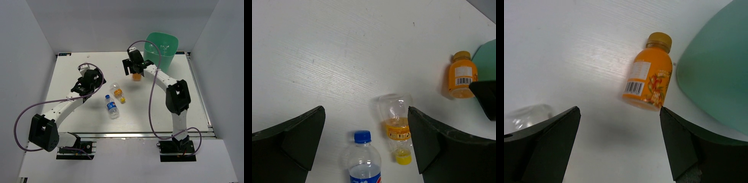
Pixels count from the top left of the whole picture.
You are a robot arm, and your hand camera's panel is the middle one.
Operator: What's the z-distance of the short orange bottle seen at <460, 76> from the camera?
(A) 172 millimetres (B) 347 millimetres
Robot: (B)
